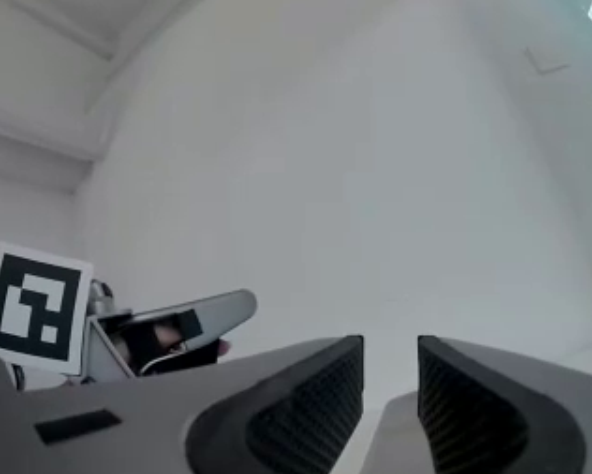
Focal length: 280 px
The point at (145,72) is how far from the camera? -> ~130.8 cm
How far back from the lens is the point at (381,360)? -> ~63.8 cm
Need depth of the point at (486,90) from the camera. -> ~51.1 cm
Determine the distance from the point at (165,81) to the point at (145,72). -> ~26.8 cm
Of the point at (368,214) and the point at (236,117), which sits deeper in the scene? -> the point at (236,117)
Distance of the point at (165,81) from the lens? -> ~117.9 cm
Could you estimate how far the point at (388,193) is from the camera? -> ~63.8 cm
